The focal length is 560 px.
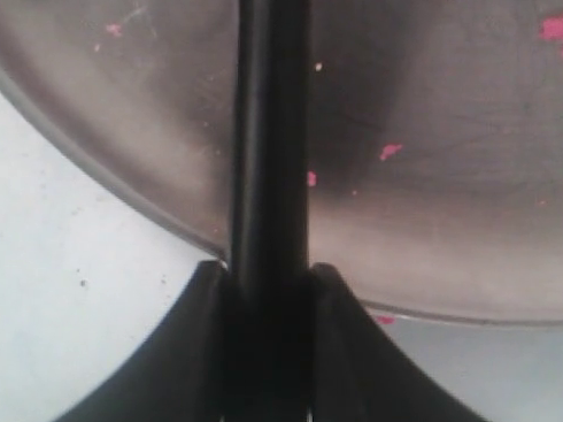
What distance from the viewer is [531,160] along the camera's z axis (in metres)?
0.12

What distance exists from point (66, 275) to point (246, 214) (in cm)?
6.2

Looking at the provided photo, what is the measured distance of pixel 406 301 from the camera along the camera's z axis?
4.87 inches

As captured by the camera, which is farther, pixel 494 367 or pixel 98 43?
pixel 494 367

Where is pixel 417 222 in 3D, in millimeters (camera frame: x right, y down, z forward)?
(30, 2, 125)

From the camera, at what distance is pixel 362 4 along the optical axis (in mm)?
116

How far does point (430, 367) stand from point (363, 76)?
2.93 inches

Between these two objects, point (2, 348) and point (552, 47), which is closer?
point (552, 47)

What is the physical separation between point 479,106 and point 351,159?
0.03 metres

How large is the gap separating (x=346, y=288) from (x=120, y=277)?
0.07m

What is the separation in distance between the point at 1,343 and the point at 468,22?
5.47 inches

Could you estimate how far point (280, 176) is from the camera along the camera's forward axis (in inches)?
4.21

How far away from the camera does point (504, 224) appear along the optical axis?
124 mm

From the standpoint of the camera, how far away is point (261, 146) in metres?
0.11

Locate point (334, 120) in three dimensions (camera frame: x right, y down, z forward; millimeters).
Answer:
(12, -20, 123)

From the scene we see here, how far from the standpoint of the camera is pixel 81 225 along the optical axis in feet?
0.46

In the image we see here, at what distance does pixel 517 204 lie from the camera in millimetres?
124

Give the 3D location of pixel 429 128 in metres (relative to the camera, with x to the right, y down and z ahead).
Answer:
(0.032, -0.018, 0.122)

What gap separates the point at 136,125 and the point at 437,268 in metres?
0.07

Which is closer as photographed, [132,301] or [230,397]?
[230,397]

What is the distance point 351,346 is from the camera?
0.283 feet
